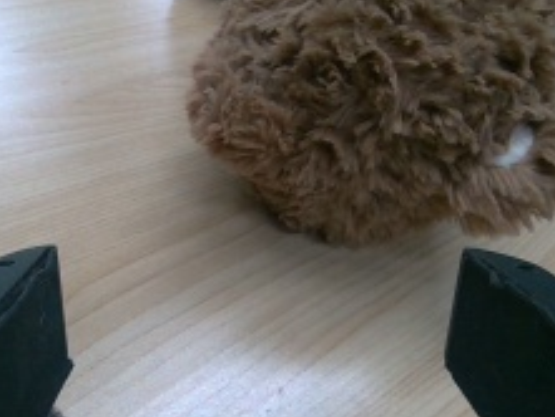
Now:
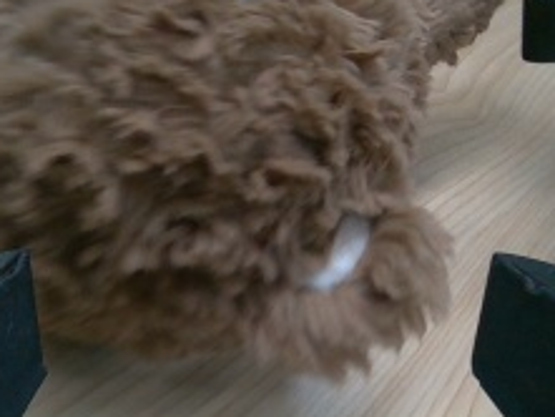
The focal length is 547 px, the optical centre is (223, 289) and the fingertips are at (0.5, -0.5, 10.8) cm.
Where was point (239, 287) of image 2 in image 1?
[453, 157]
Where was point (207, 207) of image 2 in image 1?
[444, 96]
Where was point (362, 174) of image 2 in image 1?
[535, 91]
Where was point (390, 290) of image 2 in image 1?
out of view
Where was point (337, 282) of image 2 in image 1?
[515, 162]
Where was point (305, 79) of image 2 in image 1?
[511, 20]
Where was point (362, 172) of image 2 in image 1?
[535, 89]
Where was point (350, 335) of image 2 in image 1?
[526, 193]
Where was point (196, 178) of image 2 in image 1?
[442, 76]
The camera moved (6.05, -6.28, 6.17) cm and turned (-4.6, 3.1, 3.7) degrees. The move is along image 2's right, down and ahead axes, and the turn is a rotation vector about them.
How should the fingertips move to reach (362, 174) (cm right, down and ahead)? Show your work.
Same point in image 1: (535, 91)
Lens distortion: small
Corrected for the turn = (535, 91) rotated by (4.6, -3.1, -3.7) degrees = (492, 27)
Disparity in y = 27 - 174 = -147 px
Pixels from centre = 27 - 289 = -262 px
Depth = (focal length * move down - pixels from centre * move ahead) / disparity = (547 * (-6.28) - (-262) * 6.17) / (-147) = (-3435.16 - (-1616.54)) / (-147) = -1818.62 / (-147) = 12.4 cm
Right of the camera = (x - centre x) * depth / focal length = (362 - 223) * 12.4 / 547 = 3.2 cm
Down from the camera = (y - centre y) * depth / focal length = (174 - 289) * 12.4 / 547 = -2.6 cm
Offset = (right, down, depth) - fingertips = (3.2, -2.6, 12.4) - (0.5, -0.5, 10.8) = (2.7, -2.1, 1.6) cm
If I closed now, would that point be between the fingertips? no
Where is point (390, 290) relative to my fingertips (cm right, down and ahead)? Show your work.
Same point in image 1: out of view, so can't triangulate
Depth by eye: about 13.1 cm
Right of the camera = (x - centre x) * depth / focal length = (390 - 223) * 13.1 / 547 = 4.0 cm
Down from the camera = (y - centre y) * depth / focal length = (290 - 289) * 13.1 / 547 = 0.0 cm
Offset = (right, down, depth) - fingertips = (4.0, 0.0, 13.1) - (0.5, -0.5, 10.8) = (3.5, 0.5, 2.3) cm
If I closed now, would that point be between the fingertips? no
